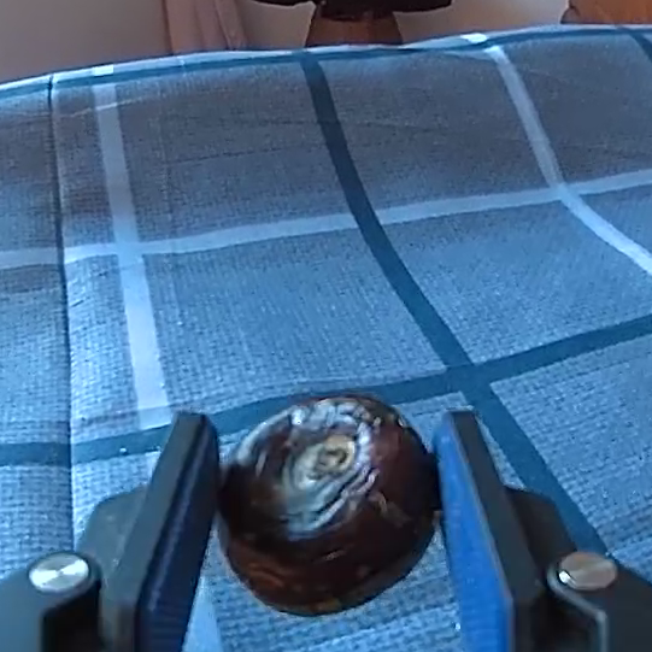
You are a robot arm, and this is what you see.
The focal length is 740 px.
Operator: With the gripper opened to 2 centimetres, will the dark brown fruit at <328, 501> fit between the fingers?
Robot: No
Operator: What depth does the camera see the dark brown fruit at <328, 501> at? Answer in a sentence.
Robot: The dark brown fruit at <328, 501> sits 0.111 metres from the camera.
